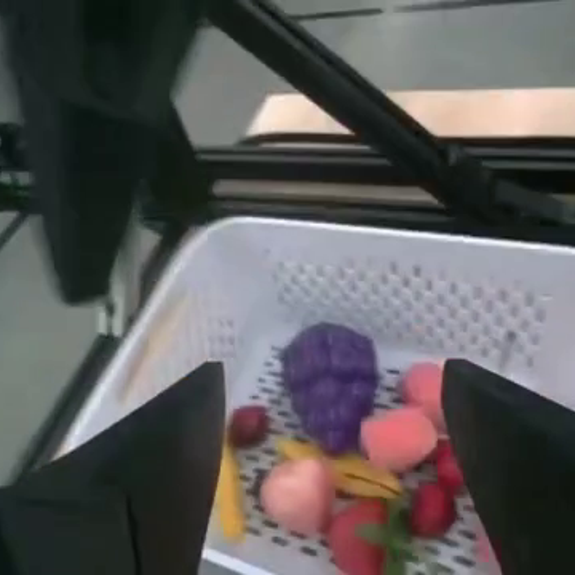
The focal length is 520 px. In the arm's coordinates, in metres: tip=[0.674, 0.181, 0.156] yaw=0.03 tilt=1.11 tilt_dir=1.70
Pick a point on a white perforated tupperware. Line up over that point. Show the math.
White perforated tupperware: at (412, 296)
Where the gripper would land: (376, 555)
Error right in the image ≈ 0.031 m
Error up in the image ≈ 0.113 m
Image right, in the arm's axes = (cos(yaw), sin(yaw)) = (cos(0.03), sin(0.03)) = (1.000, 0.030)
Image up, in the arm's axes = (-sin(yaw), cos(yaw)) = (-0.030, 1.000)
Move = error right * image right + error up * image up = 0.031 * (1.000, 0.030) + 0.113 * (-0.030, 1.000) = (0.028, 0.114) m
Target = tip + move = (0.674, 0.181) + (0.028, 0.114) = (0.702, 0.295) m
Distance to move = sqrt(0.028^2 + 0.114^2) = 0.117 m
Lined up before moving (within 0.02 m)? 0.117 >= 0.02, so no
